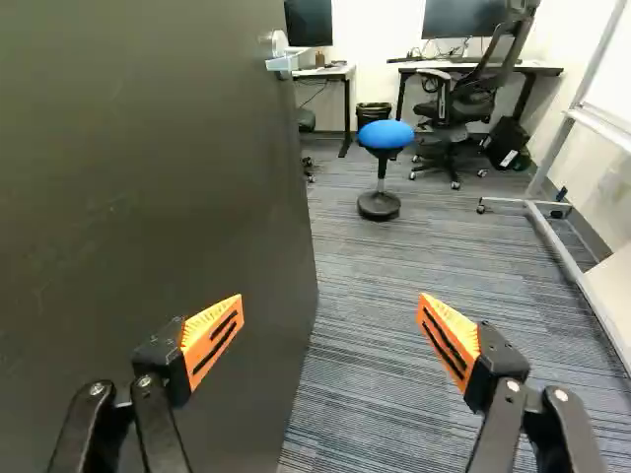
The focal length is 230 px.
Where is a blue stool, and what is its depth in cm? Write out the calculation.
Pixel: (385, 138)
Edges: (384, 219), (386, 120)
Span in pixels = √((386 − 384)² + (219 − 120)²) = 99 px
Actual span ≈ 60.3 cm
Distance = focal length × actual span / span in pixels = 230 × 60.3 / 99 = 140.1 cm
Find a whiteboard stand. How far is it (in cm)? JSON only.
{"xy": [590, 117], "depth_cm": 105.7}
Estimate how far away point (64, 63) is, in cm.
16.1
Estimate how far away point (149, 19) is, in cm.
22.0
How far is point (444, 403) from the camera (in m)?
0.84
